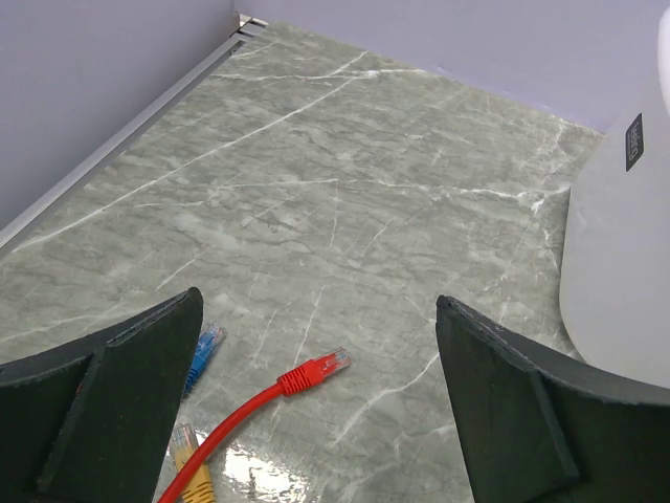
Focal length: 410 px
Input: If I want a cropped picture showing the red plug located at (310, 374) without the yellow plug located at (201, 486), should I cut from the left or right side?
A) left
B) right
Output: A)
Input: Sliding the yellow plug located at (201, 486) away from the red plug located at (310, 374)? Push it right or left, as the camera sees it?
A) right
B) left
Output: B)
